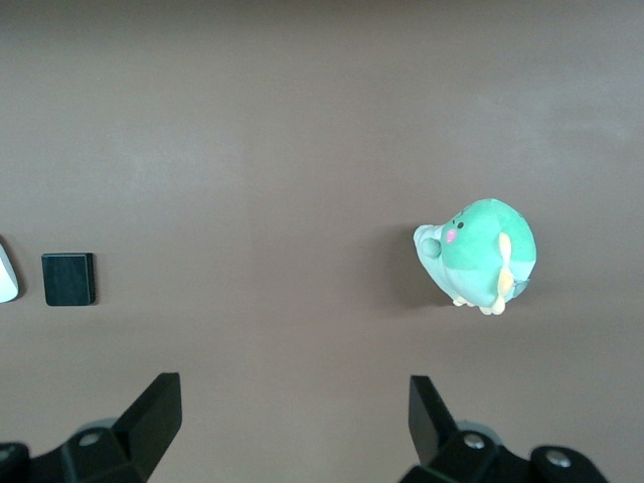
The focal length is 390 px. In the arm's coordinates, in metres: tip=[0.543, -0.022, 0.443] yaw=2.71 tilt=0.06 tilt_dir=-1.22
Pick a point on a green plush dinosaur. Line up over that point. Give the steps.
Green plush dinosaur: pixel (479, 256)
Going straight down, the gripper lands at: (327, 260)
Error right in the picture ≈ 0.172 m
Error up in the picture ≈ 0.024 m
Picture right, in the arm's axes = (cos(yaw), sin(yaw)) = (cos(2.71), sin(2.71)) = (-0.908, 0.418)
Picture up, in the arm's axes = (-sin(yaw), cos(yaw)) = (-0.418, -0.908)
Move = error right × picture right + error up × picture up = 0.172 × (-0.908, 0.418) + 0.024 × (-0.418, -0.908) = (-0.166, 0.050) m
Target = tip + move = (0.543, -0.022) + (-0.166, 0.050) = (0.377, 0.028) m
Length of the move = √((-0.166)² + 0.050²) = 0.173 m
Lined up already (within 0.02 m)? 0.173 ≥ 0.02, so no
